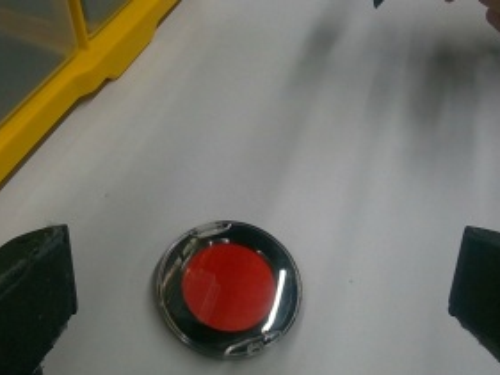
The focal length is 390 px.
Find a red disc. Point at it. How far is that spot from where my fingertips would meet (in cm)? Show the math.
Where the fingertips would meet: pixel (260, 239), depth ≈ 11.4 cm
Red disc: pixel (228, 281), depth ≈ 17.1 cm
Ahead = object depth - fingertip depth = 17.1 - 11.4 = 5.7 cm
Right of the fingertips ≈ -0.9 cm
Down from the fingertips ≈ 2.3 cm
Total distance = √(ahead² + right² + down²) = √(5.7² + (-0.9)² + 2.3²) = 6.2 cm
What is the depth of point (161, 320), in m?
0.17
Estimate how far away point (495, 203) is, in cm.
22.2
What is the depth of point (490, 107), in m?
0.27
